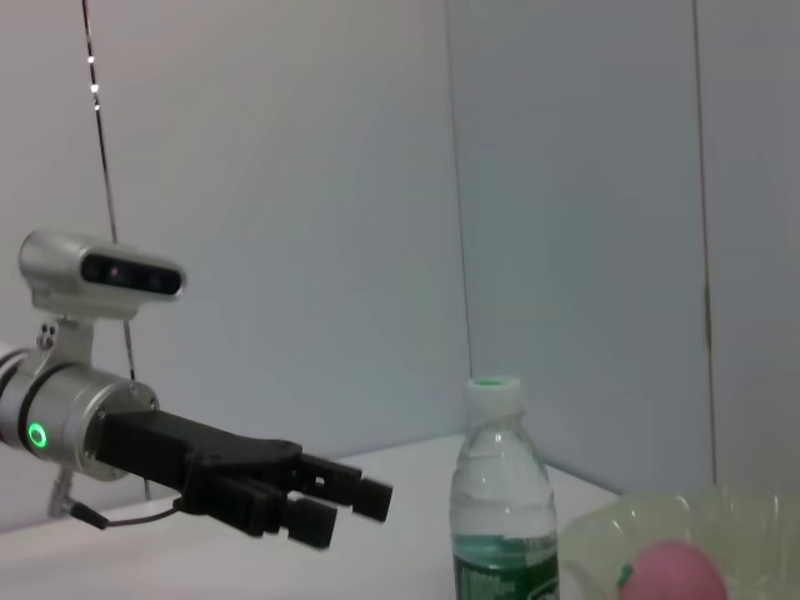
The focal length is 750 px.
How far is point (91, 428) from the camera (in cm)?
44.6
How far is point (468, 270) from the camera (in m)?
0.948
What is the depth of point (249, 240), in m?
0.840
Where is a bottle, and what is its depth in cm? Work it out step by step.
Position in the image: (501, 493)
Opposite edges: (451, 491), (551, 487)
Apparent size = √((551 - 451)² + (491 - 487)²) = 100 px
Real size ≈ 5.6 cm
Distance = focal length × real size / apparent size = 750 × 5.6 / 100 = 42.0 cm
